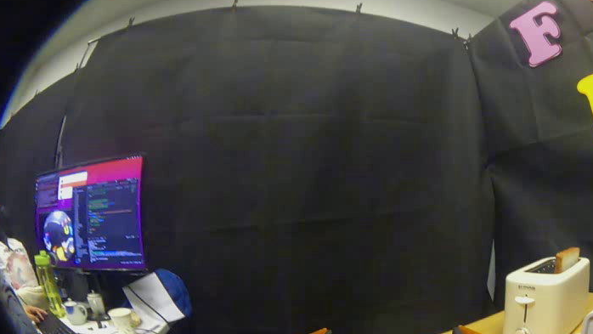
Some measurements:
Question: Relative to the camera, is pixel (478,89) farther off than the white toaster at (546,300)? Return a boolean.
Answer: true

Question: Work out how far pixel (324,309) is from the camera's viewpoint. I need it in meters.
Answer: approximately 0.641 m

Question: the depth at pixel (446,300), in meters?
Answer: approximately 0.642 m

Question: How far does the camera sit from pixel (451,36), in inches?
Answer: approximately 38.6 in

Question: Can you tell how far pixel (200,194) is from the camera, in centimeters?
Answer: approximately 72.9 cm

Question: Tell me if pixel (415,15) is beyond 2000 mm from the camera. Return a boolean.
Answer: false

